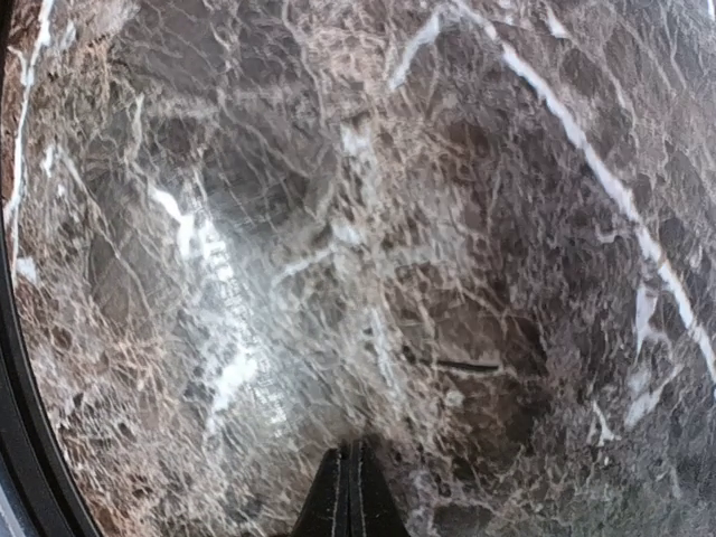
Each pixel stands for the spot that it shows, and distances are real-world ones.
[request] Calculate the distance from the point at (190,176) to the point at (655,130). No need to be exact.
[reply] 15cm.
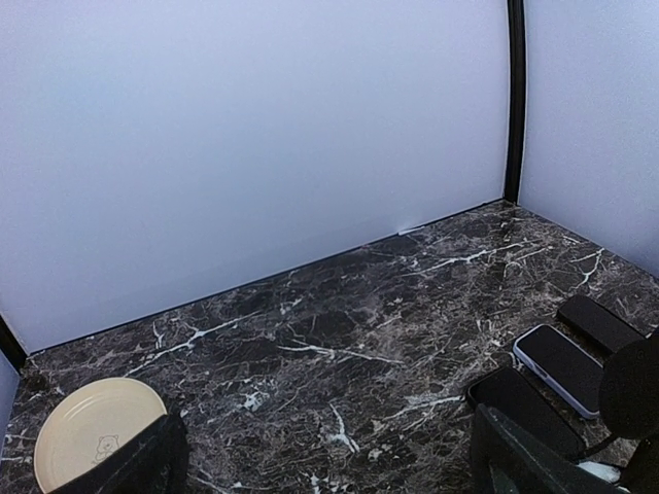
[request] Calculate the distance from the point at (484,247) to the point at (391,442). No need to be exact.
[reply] 43cm.
